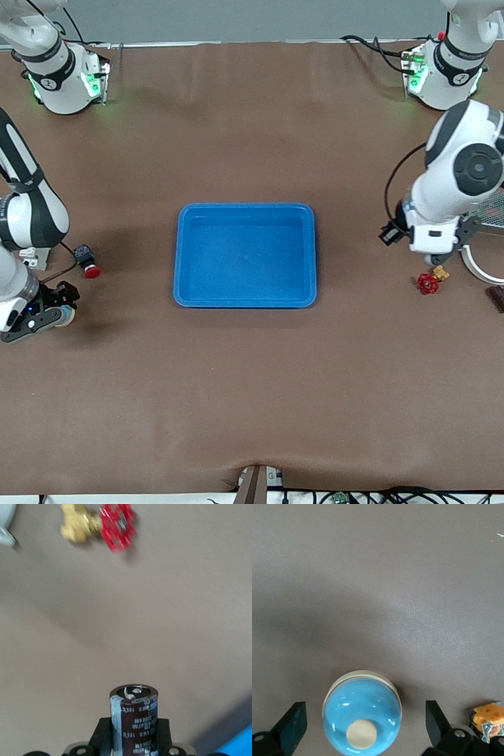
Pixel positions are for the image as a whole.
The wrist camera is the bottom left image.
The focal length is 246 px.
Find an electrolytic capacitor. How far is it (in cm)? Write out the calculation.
Pixel: (135, 725)
Opposite edges: (112, 727), (156, 727)
Span in the image = 156 - 112 = 44 px
True span ≈ 2.7 cm
Distance from the camera = focal length * true span / span in the image = 246 * 2.7 / 44 = 15.1 cm
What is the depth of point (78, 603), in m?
0.292
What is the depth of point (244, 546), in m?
0.257
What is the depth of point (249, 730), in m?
0.288
